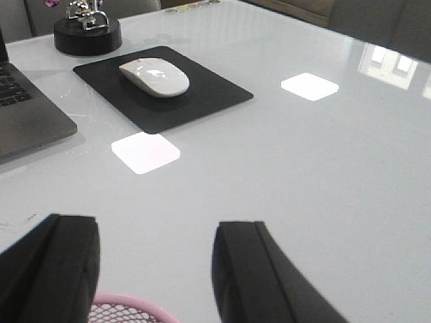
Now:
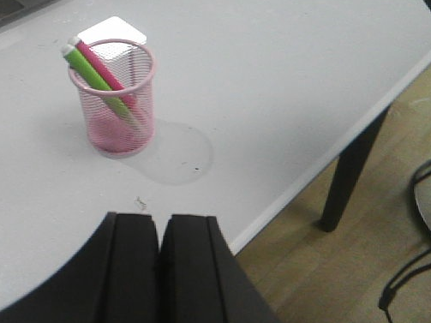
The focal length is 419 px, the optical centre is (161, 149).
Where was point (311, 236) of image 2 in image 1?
out of view
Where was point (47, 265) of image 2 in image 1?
out of view
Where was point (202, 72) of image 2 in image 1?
hidden
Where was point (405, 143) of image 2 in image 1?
out of view
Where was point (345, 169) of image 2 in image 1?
out of view
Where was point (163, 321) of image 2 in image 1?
on the gripper
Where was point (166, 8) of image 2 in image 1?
[224, 171]
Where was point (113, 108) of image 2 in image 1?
out of view
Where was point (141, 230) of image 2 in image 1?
on the gripper
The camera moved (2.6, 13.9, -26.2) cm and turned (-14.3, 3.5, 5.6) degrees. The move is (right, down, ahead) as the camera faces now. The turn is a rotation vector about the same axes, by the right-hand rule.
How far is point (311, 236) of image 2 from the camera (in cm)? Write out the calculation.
Same point in image 1: out of view, so can't triangulate
Depth by eye ≈ 127.2 cm
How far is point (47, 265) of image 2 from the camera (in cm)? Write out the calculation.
Same point in image 1: out of view, so can't triangulate
Depth by eye ≈ 39.7 cm
